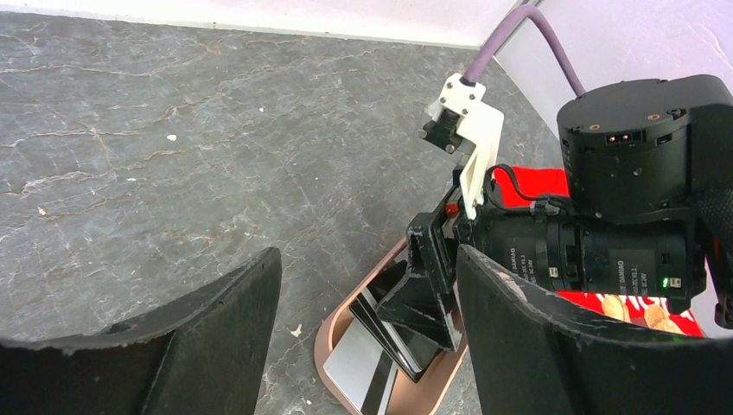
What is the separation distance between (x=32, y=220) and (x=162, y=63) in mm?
193

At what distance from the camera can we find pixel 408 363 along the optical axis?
1.023ft

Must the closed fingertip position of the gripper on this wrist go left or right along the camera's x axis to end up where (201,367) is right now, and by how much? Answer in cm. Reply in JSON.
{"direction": "left", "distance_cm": 3.4}

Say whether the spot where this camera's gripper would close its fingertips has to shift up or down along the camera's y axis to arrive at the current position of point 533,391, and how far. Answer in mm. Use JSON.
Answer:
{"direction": "down", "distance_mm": 20}

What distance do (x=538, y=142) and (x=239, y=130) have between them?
510 millimetres

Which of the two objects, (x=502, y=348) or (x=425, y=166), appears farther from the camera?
(x=425, y=166)

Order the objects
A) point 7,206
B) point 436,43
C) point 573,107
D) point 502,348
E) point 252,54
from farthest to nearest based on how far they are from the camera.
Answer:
point 436,43 → point 252,54 → point 7,206 → point 573,107 → point 502,348

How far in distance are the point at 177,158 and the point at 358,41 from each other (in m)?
0.340

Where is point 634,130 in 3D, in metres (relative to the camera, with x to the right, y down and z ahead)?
(0.114, -0.034, 0.161)

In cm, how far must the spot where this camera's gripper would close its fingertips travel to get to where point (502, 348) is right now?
6.6

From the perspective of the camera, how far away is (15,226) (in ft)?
0.809

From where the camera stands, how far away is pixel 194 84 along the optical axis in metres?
0.374

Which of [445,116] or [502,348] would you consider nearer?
[502,348]

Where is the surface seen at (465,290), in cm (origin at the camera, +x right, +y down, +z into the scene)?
(3.3, 2.9, 13.2)

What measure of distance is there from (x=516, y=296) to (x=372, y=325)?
239 mm

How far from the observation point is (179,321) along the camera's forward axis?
78 millimetres

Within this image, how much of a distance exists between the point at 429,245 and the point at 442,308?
0.050 metres

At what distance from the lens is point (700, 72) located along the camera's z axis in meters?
0.556

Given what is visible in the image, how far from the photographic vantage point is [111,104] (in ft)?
1.056

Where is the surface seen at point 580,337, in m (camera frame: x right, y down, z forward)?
(0.035, 0.022, 0.062)

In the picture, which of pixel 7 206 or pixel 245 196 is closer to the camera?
pixel 7 206

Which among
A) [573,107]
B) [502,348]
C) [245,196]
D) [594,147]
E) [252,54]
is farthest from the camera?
[252,54]

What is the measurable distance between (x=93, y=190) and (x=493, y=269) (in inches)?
11.82

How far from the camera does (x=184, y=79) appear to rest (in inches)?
14.62

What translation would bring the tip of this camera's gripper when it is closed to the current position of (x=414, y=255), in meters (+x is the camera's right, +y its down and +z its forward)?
(0.029, 0.011, 0.091)

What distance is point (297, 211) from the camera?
1.157 feet

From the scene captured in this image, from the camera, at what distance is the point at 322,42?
0.509 meters
